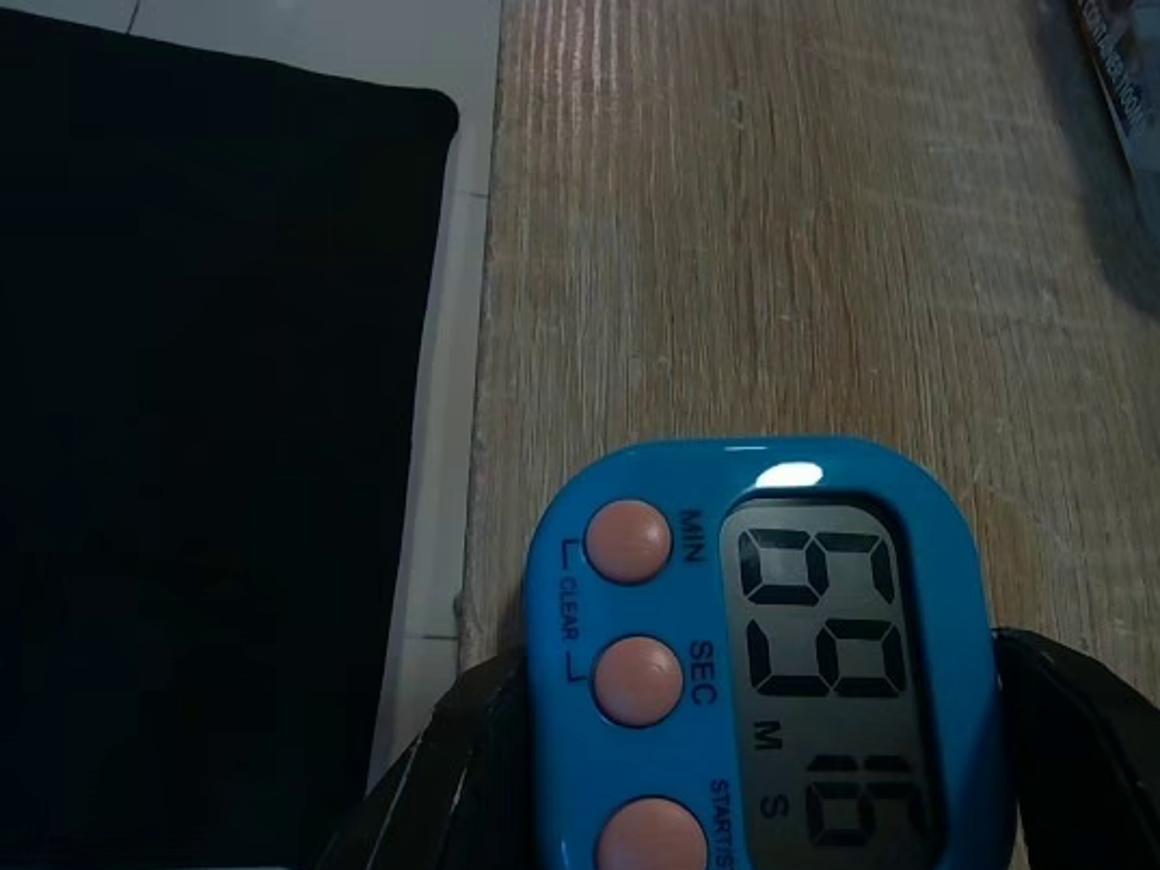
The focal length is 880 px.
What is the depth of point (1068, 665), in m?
0.09
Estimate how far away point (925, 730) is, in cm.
9.7
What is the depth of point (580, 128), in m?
0.16
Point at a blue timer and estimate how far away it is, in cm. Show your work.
Position in the image: (774, 799)
Edges: (535, 726), (996, 697)
Size in pixels = sqrt((996 - 535)^2 + (726 - 697)^2) = 462 px
Actual size: about 5.1 cm
Distance = focal length * actual size / size in pixels = 880 * 5.1 / 462 = 9.7 cm
